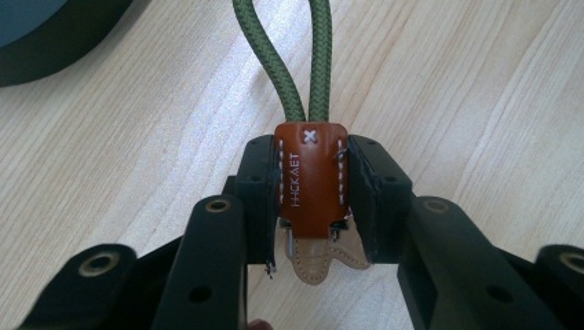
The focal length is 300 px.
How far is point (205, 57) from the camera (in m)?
0.15
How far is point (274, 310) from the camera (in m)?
0.15
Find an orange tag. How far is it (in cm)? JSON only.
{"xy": [310, 142], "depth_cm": 9.7}
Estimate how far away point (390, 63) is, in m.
0.16
